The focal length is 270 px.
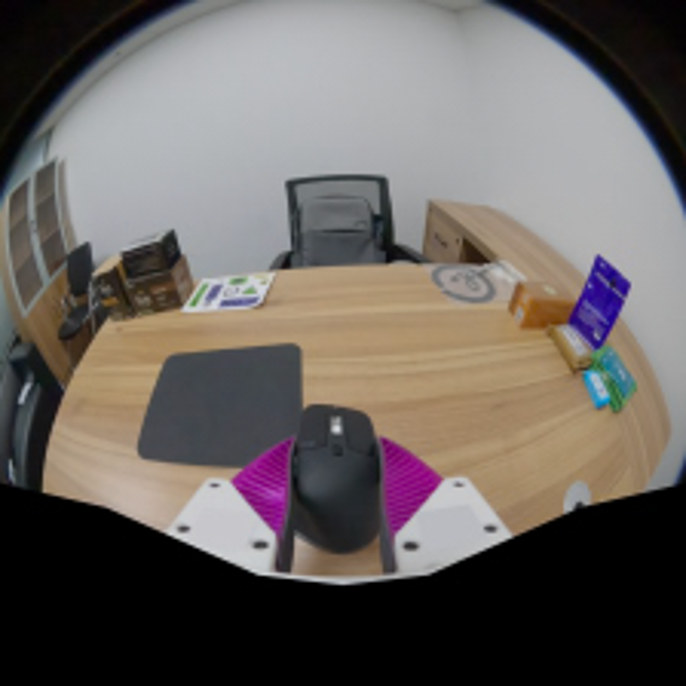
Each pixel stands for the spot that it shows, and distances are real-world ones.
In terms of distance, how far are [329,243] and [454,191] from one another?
1138mm

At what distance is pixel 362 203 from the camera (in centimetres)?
89.5

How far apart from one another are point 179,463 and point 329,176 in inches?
43.01

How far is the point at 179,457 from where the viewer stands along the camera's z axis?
28.0 cm

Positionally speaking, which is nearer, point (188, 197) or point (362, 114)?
point (362, 114)

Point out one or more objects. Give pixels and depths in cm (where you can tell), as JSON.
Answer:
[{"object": "black office chair", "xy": [341, 222], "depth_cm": 92.1}, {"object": "purple box", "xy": [598, 295]}, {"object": "wooden desk", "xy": [399, 369], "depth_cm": 39.5}, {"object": "dark grey mouse mat", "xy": [222, 402], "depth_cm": 34.9}, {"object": "black computer mouse", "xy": [332, 479]}]

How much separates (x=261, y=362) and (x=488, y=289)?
1.707 feet

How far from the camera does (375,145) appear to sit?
4.122 feet

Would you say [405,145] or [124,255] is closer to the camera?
[124,255]

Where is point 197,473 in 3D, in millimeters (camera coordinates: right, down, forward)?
(-183, 164, 269)

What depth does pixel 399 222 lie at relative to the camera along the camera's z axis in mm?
1604

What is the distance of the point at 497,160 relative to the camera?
3.558 ft

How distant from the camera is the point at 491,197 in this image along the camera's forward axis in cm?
127.2

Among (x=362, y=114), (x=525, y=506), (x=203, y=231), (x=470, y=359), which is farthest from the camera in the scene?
(x=203, y=231)

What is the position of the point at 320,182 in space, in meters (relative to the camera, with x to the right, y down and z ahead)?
(-0.095, -0.651, 0.952)

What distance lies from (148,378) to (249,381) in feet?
0.678

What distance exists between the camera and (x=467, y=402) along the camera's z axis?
34.6 cm

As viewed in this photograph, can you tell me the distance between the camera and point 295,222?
944 millimetres
